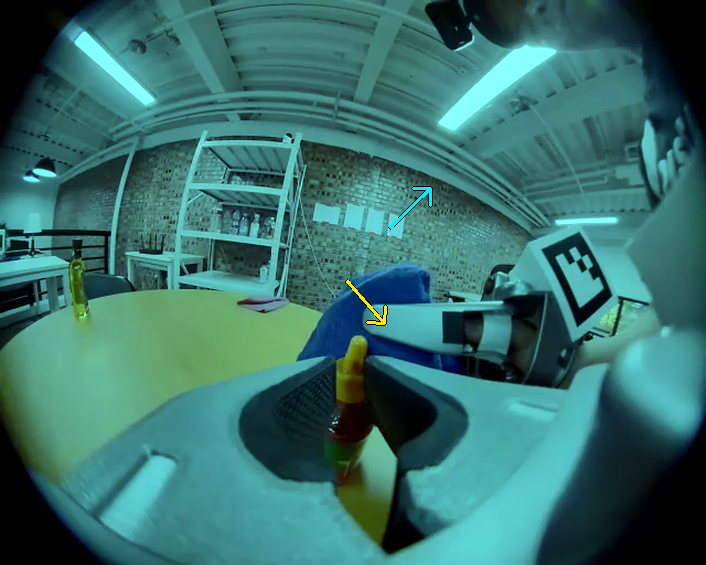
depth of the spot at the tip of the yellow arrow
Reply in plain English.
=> I'd estimate 0.11 metres.
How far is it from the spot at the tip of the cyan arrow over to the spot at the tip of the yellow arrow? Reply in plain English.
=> The distance is about 2.63 metres.
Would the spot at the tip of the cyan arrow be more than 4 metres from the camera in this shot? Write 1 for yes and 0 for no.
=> 0
